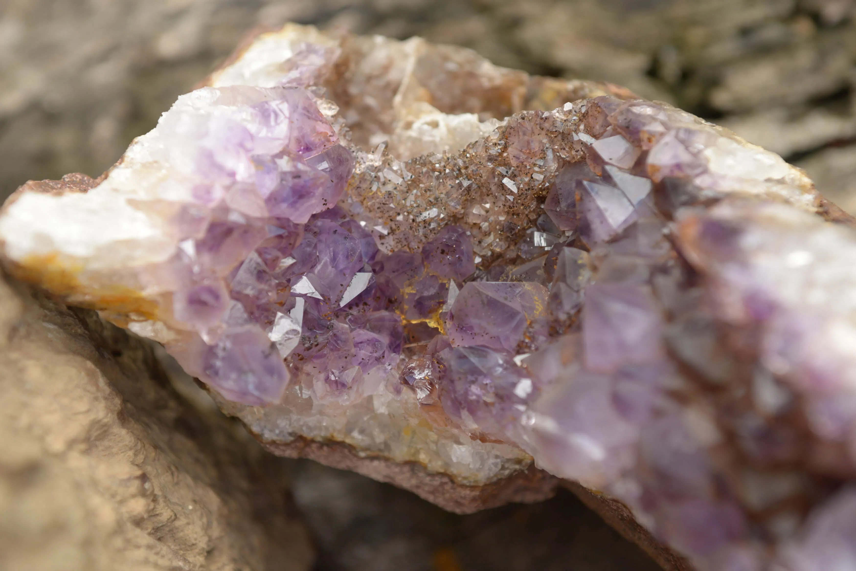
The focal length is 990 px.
the depth at the purple amethyst crystal near 494,313?
A) 95 millimeters B) 138 millimeters
Answer:
A) 95 millimeters
Which object lies further away from the lens, the spot at 539,255 or the spot at 7,456?
A) the spot at 7,456 B) the spot at 539,255
Answer:
B) the spot at 539,255
From the camera, how far is the spot at 40,242?
A) 160 millimeters B) 89 millimeters
Answer:
B) 89 millimeters
How far off is the purple amethyst crystal near 494,313 from the spot at 40,242?
A) 166 millimeters B) 42 millimeters C) 21 millimeters D) 84 millimeters
Answer:
B) 42 millimeters
Is the gap between the camera and the spot at 616,161 smaller than 170 millimeters?
A) No B) Yes
Answer:
B) Yes
Next, the distance between the spot at 539,255 and the spot at 7,456.
A) 76 millimeters B) 106 millimeters C) 149 millimeters D) 54 millimeters
Answer:
D) 54 millimeters
